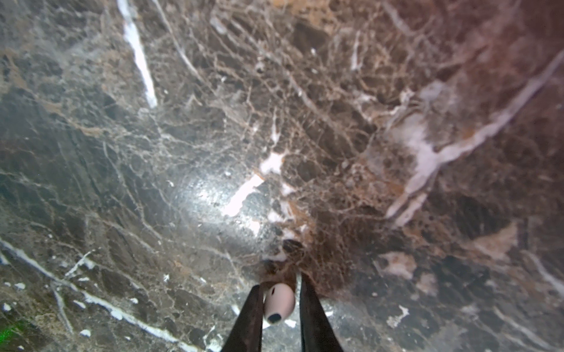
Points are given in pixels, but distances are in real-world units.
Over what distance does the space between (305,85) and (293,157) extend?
26 millimetres

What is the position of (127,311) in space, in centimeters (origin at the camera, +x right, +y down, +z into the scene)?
(-9.5, 7.5, 12.3)

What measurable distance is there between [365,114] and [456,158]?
3.6 centimetres

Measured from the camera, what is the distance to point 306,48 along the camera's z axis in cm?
7.2

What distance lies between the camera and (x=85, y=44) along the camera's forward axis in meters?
0.09

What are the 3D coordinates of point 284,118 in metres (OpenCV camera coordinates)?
(0.002, -0.024, 0.079)

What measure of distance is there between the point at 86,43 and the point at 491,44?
15.3cm

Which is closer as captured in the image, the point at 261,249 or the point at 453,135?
the point at 453,135

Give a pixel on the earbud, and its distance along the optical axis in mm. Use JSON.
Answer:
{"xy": [279, 301], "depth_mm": 87}

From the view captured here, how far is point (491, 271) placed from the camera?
78mm

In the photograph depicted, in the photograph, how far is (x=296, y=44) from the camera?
7.2 centimetres

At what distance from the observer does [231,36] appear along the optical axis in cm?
7.5

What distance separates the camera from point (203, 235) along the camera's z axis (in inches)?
3.90

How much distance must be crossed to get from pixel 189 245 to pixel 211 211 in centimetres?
2.3

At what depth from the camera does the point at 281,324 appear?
0.339 ft

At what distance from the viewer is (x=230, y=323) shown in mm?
110

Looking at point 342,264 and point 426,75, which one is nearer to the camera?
point 426,75

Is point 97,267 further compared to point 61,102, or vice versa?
point 97,267
